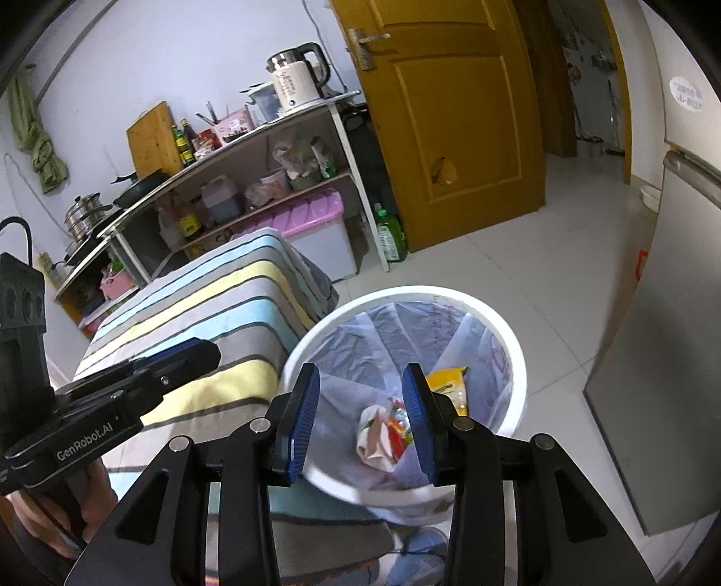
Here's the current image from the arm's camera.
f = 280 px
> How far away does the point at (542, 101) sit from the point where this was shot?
I'd say 146.3cm.
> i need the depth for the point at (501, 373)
Estimated at 24.3cm.
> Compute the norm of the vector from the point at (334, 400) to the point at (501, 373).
About 20.0cm, straight-line.
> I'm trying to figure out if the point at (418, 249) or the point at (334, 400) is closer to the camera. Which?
The closer one is the point at (334, 400).
